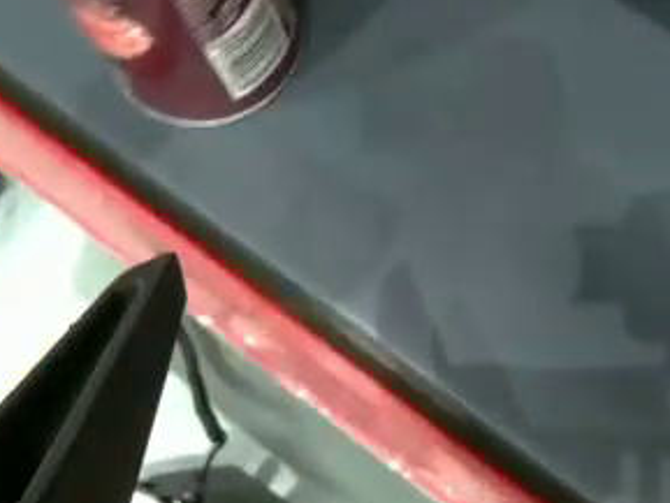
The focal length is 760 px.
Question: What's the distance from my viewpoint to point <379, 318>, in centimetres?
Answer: 24.8 centimetres or so.

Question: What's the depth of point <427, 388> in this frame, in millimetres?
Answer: 240 millimetres from the camera.

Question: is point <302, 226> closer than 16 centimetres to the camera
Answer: no

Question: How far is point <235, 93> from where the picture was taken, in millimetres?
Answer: Point <235, 93> sits about 261 millimetres away.

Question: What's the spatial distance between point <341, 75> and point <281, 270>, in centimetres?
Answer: Roughly 7.5 centimetres in a straight line.

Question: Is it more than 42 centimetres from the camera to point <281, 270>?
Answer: no

